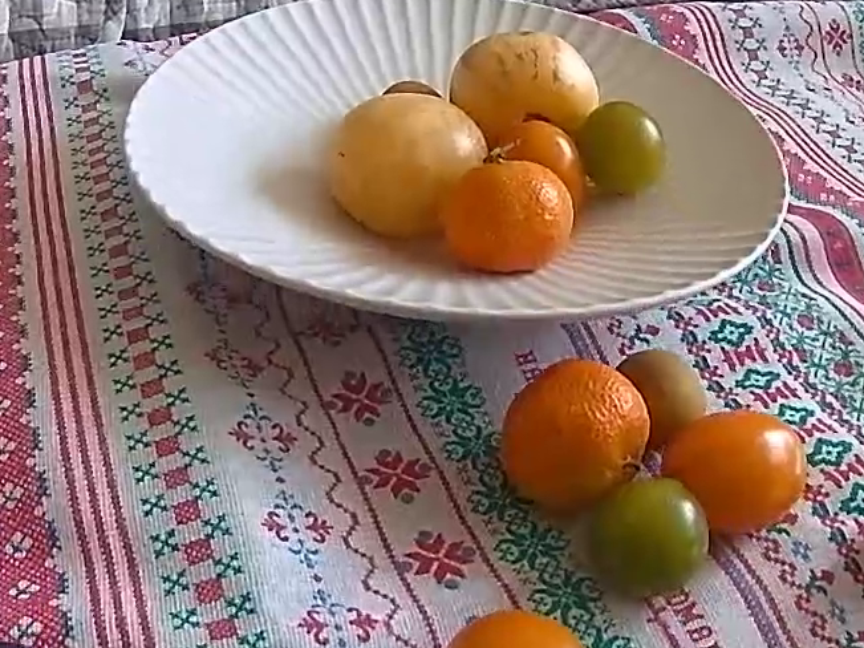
Estimate the distance between the camera and the white ribbed plate at (228, 130). Reply in plain English.
0.318 meters or so.
Edge to edge, how wide is the green tomato at (649, 531)? Reply in plain English.
I'd say 0.027 meters.
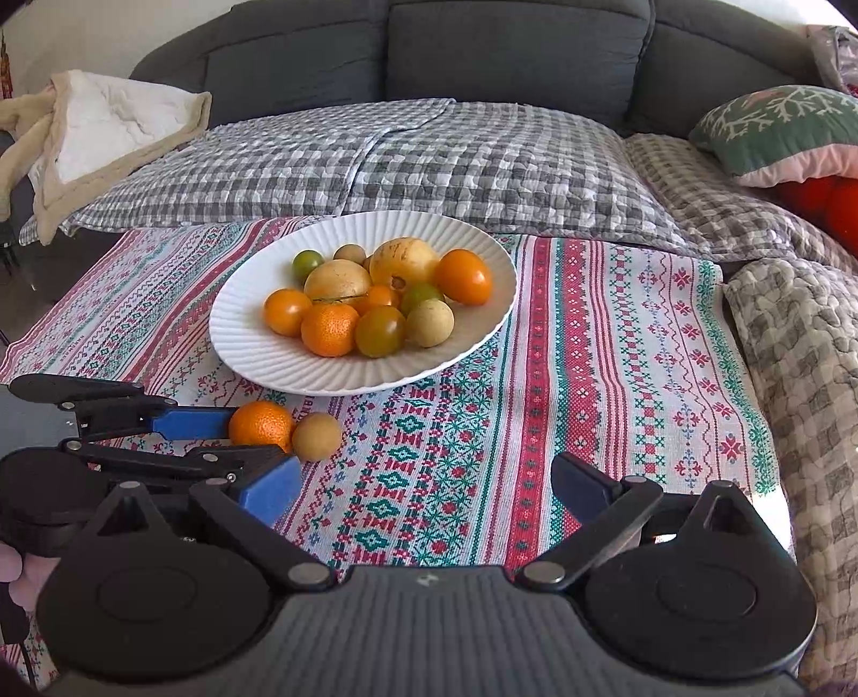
Estimate the distance between the camera and the beige blanket at (123, 129). Reply in plain English.
0.799 meters or so.
Edge to edge, how wide is the round tan-brown fruit at (317, 436)? Reply in plain English.
I'd say 0.027 meters.
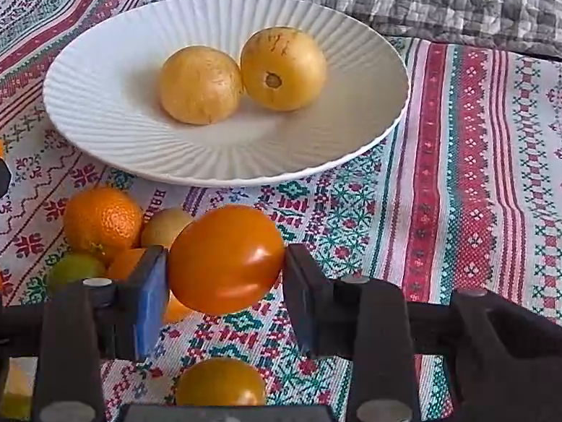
Estimate the distance between the camera and the pale yellow oval fruit at (283, 61). Reply in plain English.
0.296 meters or so.
Edge to edge, how wide is the pale yellow oval fruit at (283, 61)? Reply in plain English.
I'd say 0.049 meters.
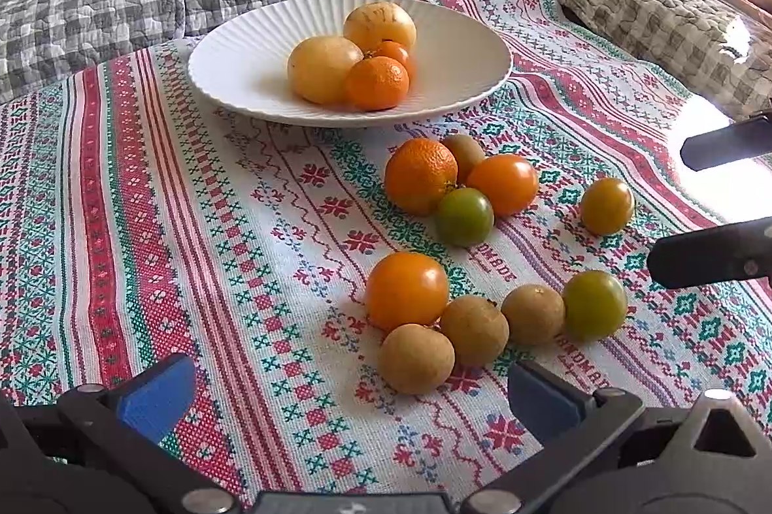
Estimate the distance between the camera and the green tomato at (463, 215). Reply in plain English.
0.214 meters or so.
